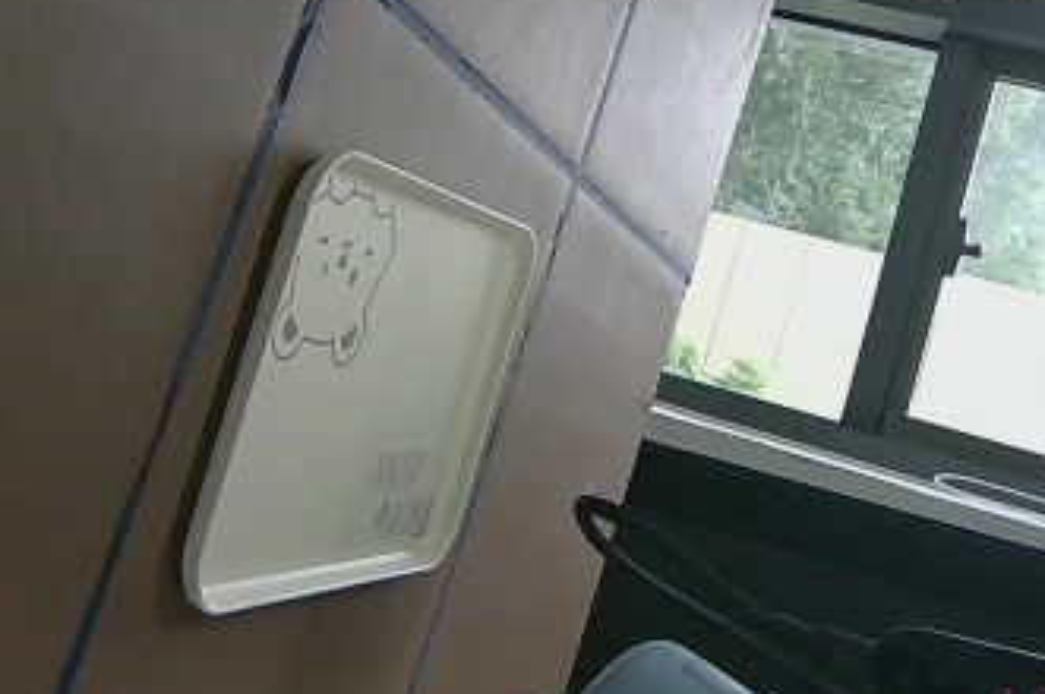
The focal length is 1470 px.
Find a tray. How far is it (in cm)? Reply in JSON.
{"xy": [374, 367], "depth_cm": 78.7}
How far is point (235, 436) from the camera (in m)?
0.656
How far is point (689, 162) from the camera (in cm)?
131.0
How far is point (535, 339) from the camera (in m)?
1.030
